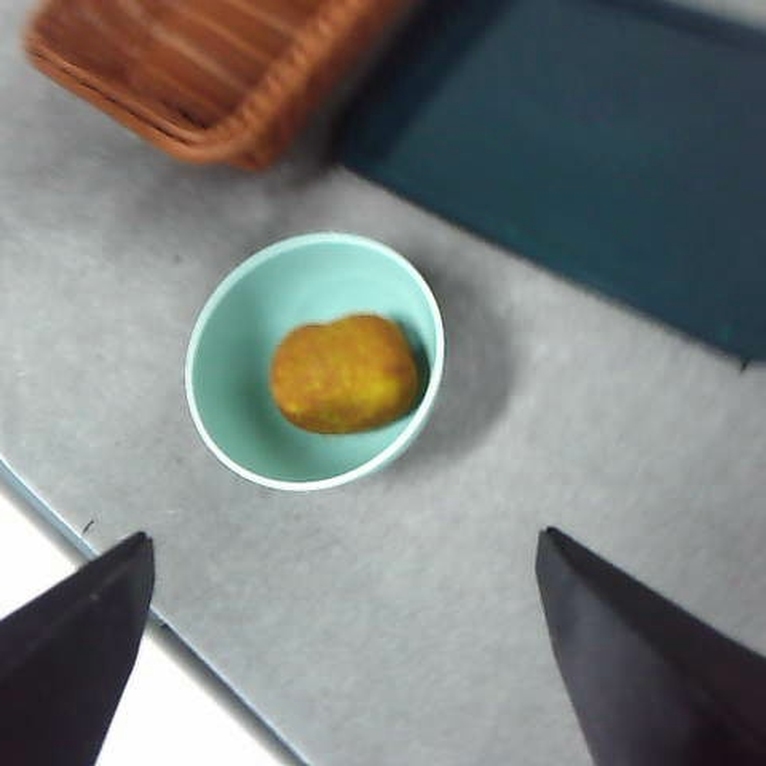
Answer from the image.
Q: How far ahead, along the approach direction, is the black tray near 618,177 from the gripper fingers?
A: Roughly 26.1 centimeters.
Q: Sideways, where's the black tray near 618,177 compared to the fingertips?
A: Right 13.3 centimeters.
Q: In its own camera frame, must the tool tip rise or drop to point straight at the black tray near 618,177?
A: Up.
